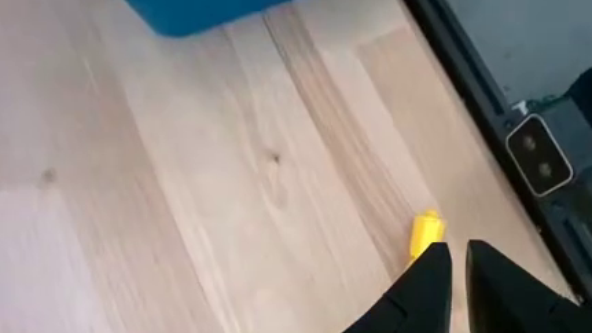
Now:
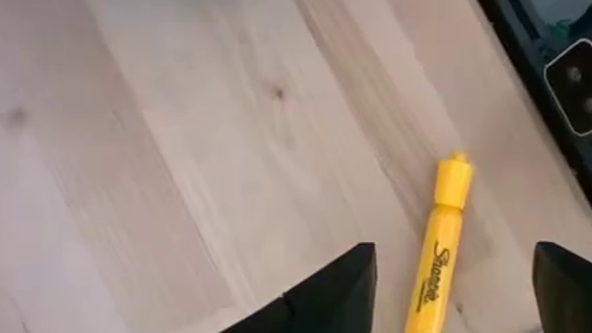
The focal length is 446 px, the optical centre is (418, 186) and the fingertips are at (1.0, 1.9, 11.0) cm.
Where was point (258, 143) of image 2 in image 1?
[256, 202]
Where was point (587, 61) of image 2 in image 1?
[538, 133]
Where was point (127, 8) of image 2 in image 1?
[150, 87]
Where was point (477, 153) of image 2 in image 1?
[448, 210]
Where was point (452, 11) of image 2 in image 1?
[429, 92]
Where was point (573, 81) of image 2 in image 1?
[529, 150]
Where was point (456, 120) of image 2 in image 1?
[430, 183]
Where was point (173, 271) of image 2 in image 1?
[174, 317]
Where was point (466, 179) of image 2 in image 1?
[438, 232]
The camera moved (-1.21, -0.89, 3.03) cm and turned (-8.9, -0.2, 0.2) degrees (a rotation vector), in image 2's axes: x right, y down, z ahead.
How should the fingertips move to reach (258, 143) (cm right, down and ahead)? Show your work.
In image 1: (256, 202)
Lens distortion: small
Corrected for the turn = (256, 202) rotated by (8.9, 0.2, -0.2) degrees = (257, 133)
Shift in y = 133 - 143 = -10 px
Pixels from centre = 133 - 186 = -53 px
Depth = (focal length * move down - pixels from centre * move ahead) / shift = (446 * (-0.89) - (-53) * 3.03) / (-10) = (-396.94 - (-160.59)) / (-10) = -236.35 / (-10) = 23.6 cm
Right of the camera = (x - centre x) * depth / focal length = (258 - 418) * 23.6 / 446 = -8.5 cm
Down from the camera = (y - centre y) * depth / focal length = (143 - 186) * 23.6 / 446 = -2.3 cm
Offset = (right, down, depth) - fingertips = (-8.5, -2.3, 23.6) - (1.0, 1.9, 11.0) = (-9.5, -4.2, 12.6) cm
Between the fingers? no
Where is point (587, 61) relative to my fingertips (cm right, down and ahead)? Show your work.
In image 1: (538, 133)
Lens distortion: small
Corrected for the turn = (538, 133) rotated by (8.9, 0.2, -0.2) degrees = (543, 60)
Shift in x = 543 - 587 = -44 px
Pixels from centre = 543 - 418 = 125 px
Depth = (focal length * move right - pixels from centre * move ahead) / shift = (446 * (-1.21) - 125 * 3.03) / (-44) = (-539.66 - 378.75) / (-44) = -918.41 / (-44) = 20.9 cm
Right of the camera = (x - centre x) * depth / focal length = (587 - 418) * 20.9 / 446 = 7.9 cm
Down from the camera = (y - centre y) * depth / focal length = (61 - 186) * 20.9 / 446 = -5.9 cm
Offset = (right, down, depth) - fingertips = (7.9, -5.9, 20.9) - (1.0, 1.9, 11.0) = (6.9, -7.8, 9.9) cm
Between the fingers? no
